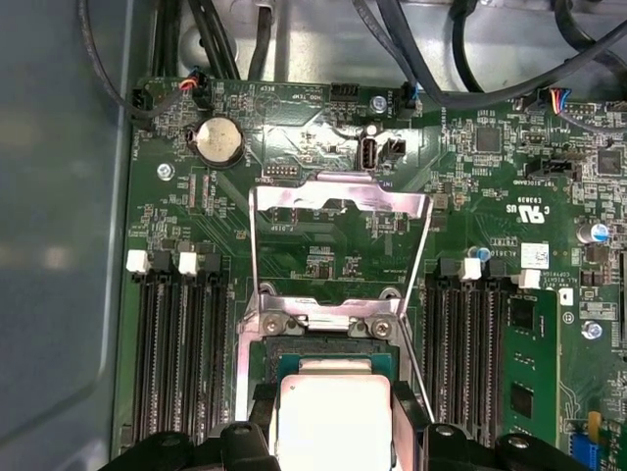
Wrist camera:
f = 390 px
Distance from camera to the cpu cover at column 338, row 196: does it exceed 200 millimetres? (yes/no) no
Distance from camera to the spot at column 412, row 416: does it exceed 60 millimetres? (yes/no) yes
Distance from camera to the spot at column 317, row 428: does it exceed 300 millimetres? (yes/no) no
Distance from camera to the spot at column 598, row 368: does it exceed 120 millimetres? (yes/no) yes
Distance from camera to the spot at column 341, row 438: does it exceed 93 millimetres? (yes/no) yes
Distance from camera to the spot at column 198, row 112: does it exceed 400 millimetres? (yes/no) no
